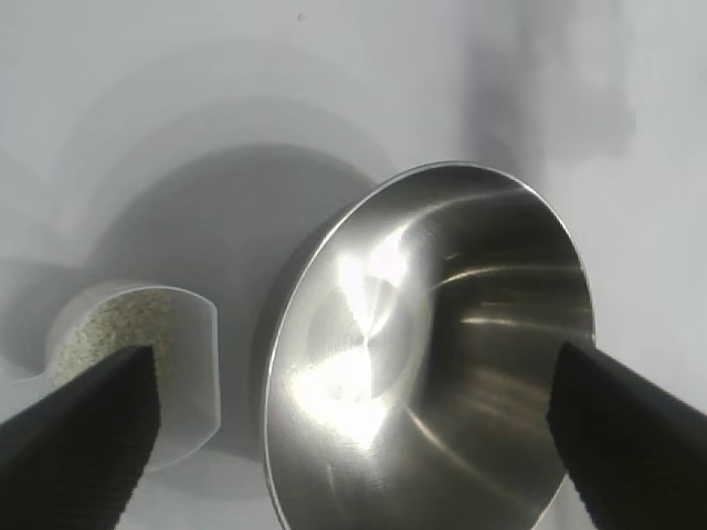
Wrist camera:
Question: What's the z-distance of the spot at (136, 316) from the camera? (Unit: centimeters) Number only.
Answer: 28

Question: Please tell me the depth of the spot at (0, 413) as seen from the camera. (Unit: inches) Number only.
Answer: 11

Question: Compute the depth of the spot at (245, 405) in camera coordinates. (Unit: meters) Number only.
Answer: 0.34

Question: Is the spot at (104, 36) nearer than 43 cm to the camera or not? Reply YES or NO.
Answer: YES

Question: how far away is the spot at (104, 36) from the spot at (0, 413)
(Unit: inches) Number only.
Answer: 7

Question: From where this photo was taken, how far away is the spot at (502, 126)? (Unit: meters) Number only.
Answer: 0.43

